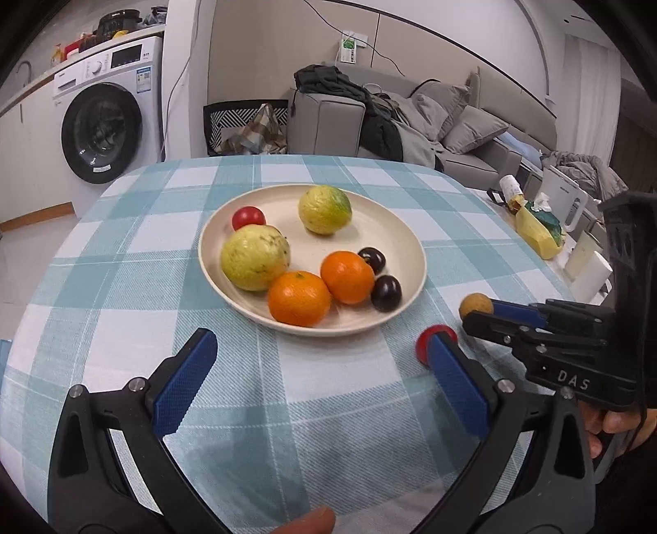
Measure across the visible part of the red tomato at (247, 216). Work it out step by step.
Physical size ≈ 2.9 cm
Endpoints: (231, 220), (263, 213)
Size in pixels = √((263 - 231)² + (220 - 213)²) = 33 px
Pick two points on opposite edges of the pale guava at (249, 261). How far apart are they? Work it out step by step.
Physical size ≈ 4.7 cm
Endpoints: (230, 280), (280, 232)
Size in pixels = √((280 - 230)² + (280 - 232)²) = 69 px
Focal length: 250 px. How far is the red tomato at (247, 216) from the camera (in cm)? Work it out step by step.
Distance from the camera = focal length × physical size / size in pixels = 250 × 2.9 / 33 = 22.0 cm
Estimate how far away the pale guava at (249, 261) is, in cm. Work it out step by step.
Distance from the camera = focal length × physical size / size in pixels = 250 × 4.7 / 69 = 17.0 cm
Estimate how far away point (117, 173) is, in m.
0.825
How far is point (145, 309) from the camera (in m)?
0.161
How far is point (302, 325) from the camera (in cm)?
15.2
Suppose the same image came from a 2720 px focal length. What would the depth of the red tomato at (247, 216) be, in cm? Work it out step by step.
Distance from the camera = focal length × physical size / size in pixels = 2720 × 2.9 / 33 = 239.0 cm
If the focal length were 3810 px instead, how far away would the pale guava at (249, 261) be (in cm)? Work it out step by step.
Distance from the camera = focal length × physical size / size in pixels = 3810 × 4.7 / 69 = 259.5 cm
